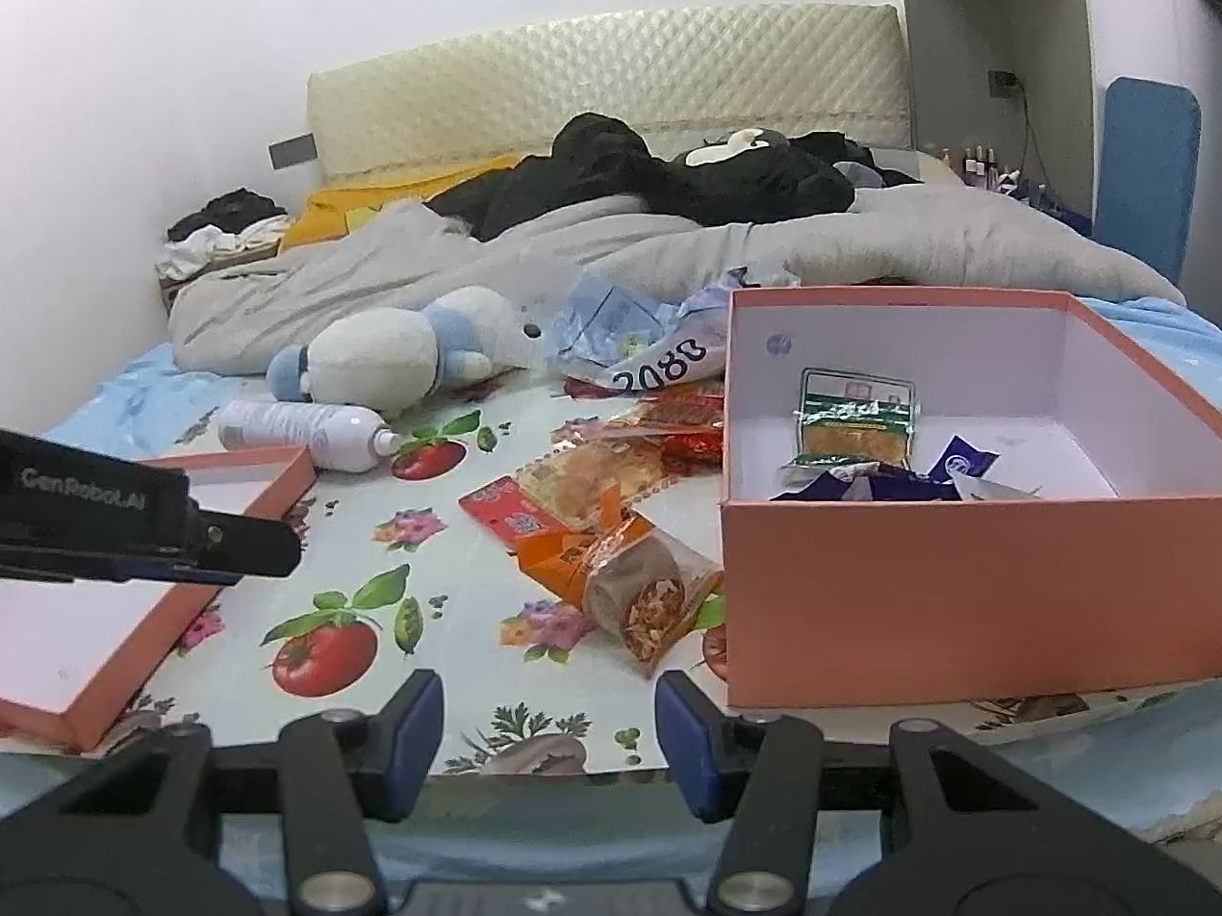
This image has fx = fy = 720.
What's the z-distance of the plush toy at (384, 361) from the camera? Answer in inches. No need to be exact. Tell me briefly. Maybe 26 inches.
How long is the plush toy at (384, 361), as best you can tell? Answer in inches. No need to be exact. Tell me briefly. Roughly 10 inches.
